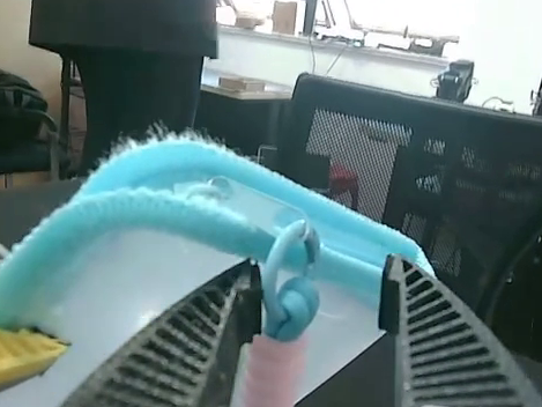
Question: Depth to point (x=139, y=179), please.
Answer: About 0.4 ft.

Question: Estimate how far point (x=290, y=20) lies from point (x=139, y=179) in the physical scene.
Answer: About 10.0 ft.

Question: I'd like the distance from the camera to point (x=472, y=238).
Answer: About 2.2 ft.

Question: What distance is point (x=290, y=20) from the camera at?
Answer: About 9.8 ft.

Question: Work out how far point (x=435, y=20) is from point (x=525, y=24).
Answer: About 1.6 ft.

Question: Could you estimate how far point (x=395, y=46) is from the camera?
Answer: About 8.8 ft.

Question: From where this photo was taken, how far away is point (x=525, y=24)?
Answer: About 7.1 ft.

